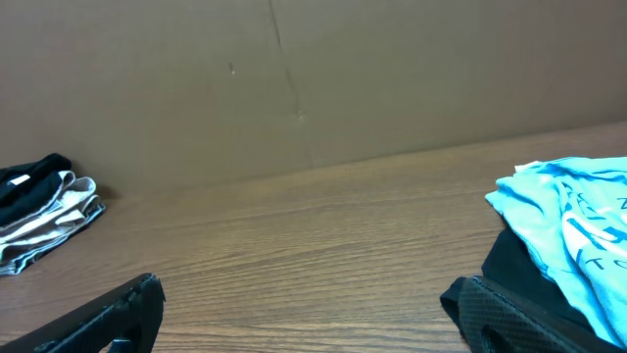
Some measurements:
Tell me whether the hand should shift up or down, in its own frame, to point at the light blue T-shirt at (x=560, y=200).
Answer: down
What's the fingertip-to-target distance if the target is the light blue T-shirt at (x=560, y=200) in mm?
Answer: 353
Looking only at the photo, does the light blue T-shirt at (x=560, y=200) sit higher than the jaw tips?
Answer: yes
